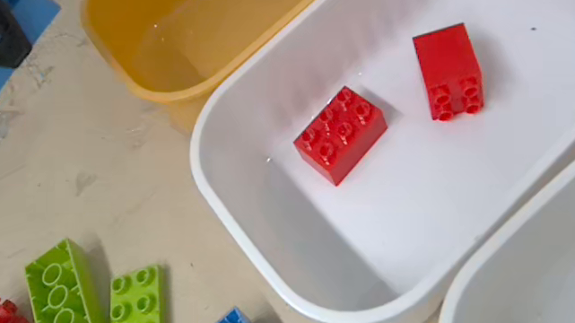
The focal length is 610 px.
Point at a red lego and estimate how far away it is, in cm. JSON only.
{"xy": [345, 128], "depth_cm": 36.3}
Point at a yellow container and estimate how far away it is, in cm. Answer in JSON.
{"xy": [178, 13], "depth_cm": 49.0}
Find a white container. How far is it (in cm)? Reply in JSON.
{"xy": [567, 4], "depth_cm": 36.7}
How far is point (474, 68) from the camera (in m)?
0.34
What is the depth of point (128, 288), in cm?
36.6
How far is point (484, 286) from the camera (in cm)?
26.0
